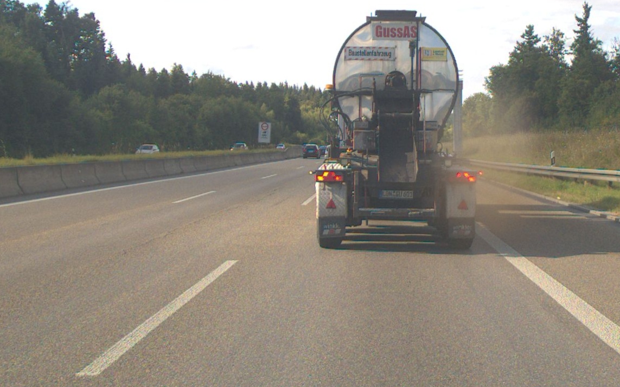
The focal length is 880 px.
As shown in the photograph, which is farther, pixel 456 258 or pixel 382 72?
pixel 382 72

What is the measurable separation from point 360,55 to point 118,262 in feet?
15.6

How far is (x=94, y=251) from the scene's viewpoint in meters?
13.0

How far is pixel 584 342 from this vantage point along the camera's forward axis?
273 inches

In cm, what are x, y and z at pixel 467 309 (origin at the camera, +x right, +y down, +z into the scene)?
(150, 106, 831)

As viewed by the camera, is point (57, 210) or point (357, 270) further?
point (57, 210)

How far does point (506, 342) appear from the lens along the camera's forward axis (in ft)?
22.8

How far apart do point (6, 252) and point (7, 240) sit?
1.59 m

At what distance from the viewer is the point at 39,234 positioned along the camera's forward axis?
1523cm

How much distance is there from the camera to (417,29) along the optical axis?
44.3 ft

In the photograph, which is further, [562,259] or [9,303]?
[562,259]

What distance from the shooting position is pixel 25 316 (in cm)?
814

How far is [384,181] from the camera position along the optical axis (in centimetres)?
1283

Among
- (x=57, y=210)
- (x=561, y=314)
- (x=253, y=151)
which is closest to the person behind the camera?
(x=561, y=314)

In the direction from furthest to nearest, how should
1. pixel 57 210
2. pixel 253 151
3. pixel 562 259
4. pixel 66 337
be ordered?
1. pixel 253 151
2. pixel 57 210
3. pixel 562 259
4. pixel 66 337

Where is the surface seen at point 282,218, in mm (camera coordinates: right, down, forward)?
(-583, 505, 18840)

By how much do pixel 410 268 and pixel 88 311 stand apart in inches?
168

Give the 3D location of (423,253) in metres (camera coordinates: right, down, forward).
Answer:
(1.65, 0.83, 12.72)

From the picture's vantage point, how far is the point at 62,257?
12186 millimetres

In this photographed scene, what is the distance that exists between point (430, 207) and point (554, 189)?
1690cm

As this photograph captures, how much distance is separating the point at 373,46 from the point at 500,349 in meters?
7.70

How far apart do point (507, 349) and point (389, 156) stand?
21.4ft

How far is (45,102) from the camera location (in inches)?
3233
